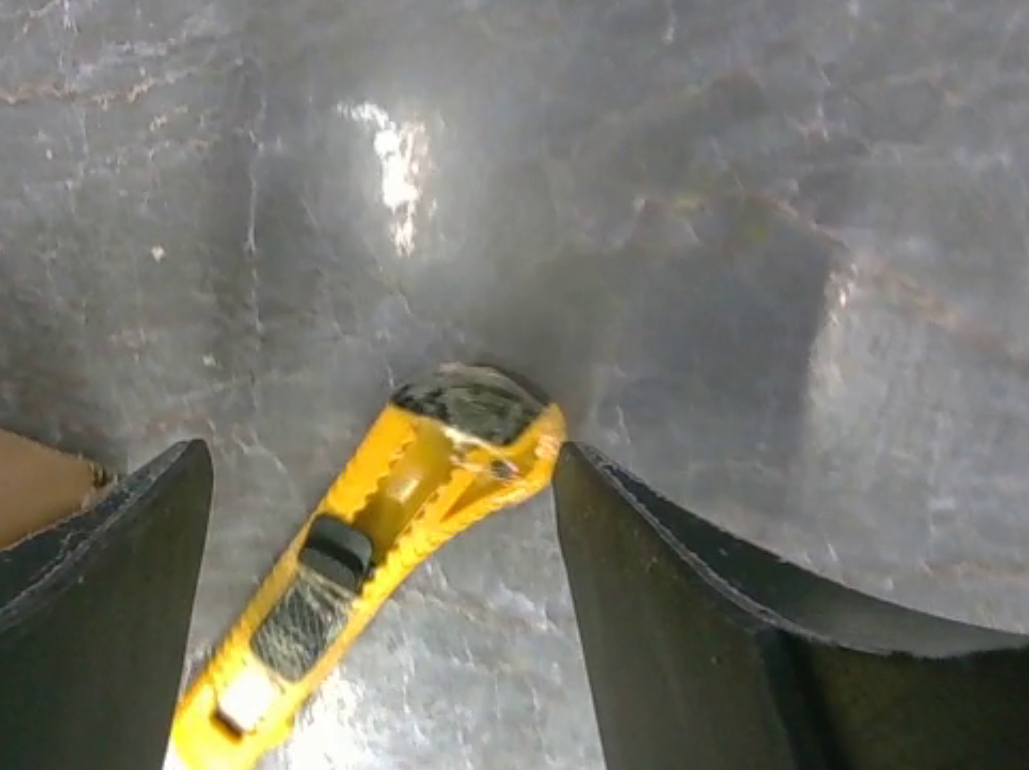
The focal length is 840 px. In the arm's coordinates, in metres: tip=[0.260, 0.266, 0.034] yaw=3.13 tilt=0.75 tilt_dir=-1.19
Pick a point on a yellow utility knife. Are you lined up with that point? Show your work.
Yellow utility knife: pixel (466, 440)
Going straight down, the gripper lands at: (399, 446)
Offset right in the image ~ 0.013 m
Offset up in the image ~ 0.002 m
Image right, in the arm's axes = (cos(yaw), sin(yaw)) = (cos(3.13), sin(3.13)) = (-1.000, 0.012)
Image up, in the arm's axes = (-sin(yaw), cos(yaw)) = (-0.012, -1.000)
Move = offset right * image right + offset up * image up = 0.013 * (-1.000, 0.012) + 0.002 * (-0.012, -1.000) = (-0.013, -0.002) m
Goal = tip + move = (0.260, 0.266) + (-0.013, -0.002) = (0.247, 0.264) m
Distance to move = sqrt((-0.013)**2 + (-0.002)**2) = 0.013 m
Lined up (within 0.02 m)? 0.013 < 0.02, so yes
